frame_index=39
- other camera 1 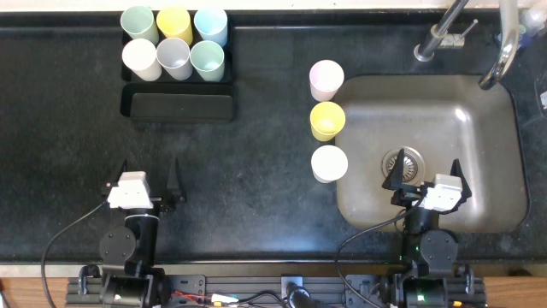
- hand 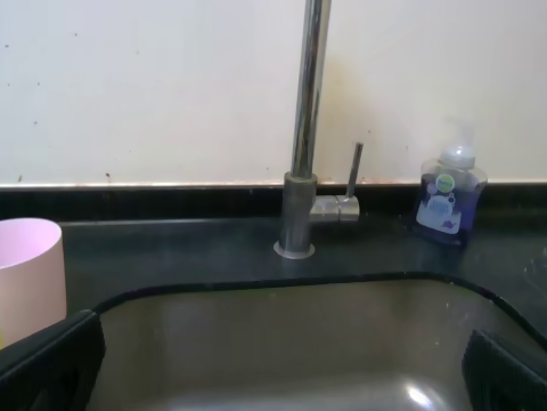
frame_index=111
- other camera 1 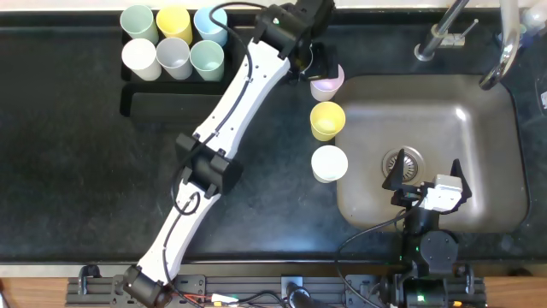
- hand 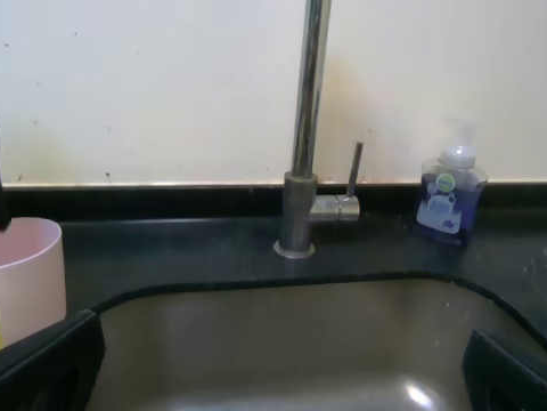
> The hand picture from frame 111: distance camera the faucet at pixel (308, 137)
About 400 millimeters
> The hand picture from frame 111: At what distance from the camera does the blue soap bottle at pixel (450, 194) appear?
About 469 millimeters
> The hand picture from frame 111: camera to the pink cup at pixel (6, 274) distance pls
About 253 millimeters
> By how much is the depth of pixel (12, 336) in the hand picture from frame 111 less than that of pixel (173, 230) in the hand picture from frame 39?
206 millimeters
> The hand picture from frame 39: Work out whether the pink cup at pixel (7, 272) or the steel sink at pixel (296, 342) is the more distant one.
The steel sink
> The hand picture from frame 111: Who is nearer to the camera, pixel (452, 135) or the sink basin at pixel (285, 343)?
The sink basin at pixel (285, 343)
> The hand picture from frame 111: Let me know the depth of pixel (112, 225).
About 479 millimeters
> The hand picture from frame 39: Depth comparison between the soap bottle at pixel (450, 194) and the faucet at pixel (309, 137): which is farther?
The soap bottle
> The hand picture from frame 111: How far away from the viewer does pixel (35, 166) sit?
About 459 millimeters
